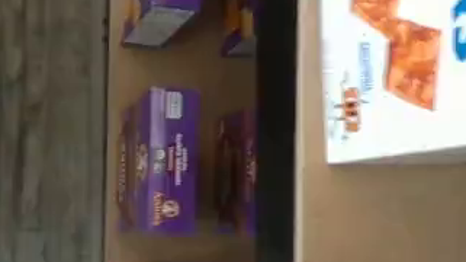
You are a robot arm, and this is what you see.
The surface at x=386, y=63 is 6.6 cm above the shelf.
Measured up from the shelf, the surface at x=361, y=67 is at 4.4 cm.
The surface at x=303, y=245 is 0.0 cm above the shelf.
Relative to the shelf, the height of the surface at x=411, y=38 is 8.7 cm.
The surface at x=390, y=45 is 7.0 cm above the shelf.
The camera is 34.9 cm above the shelf.
